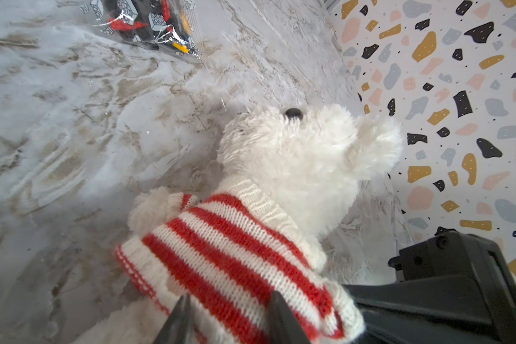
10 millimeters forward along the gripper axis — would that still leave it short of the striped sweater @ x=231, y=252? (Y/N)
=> Y
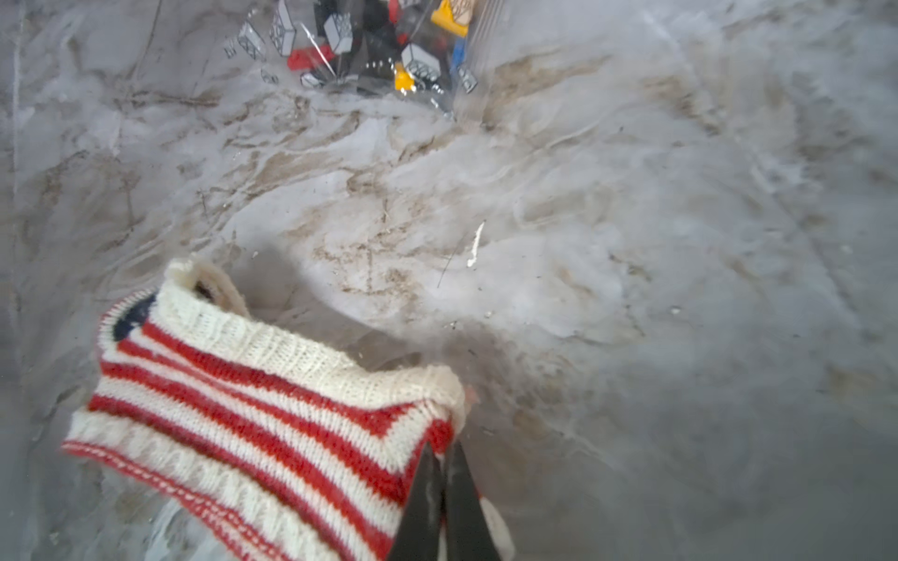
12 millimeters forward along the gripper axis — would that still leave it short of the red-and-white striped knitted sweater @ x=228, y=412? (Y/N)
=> Y
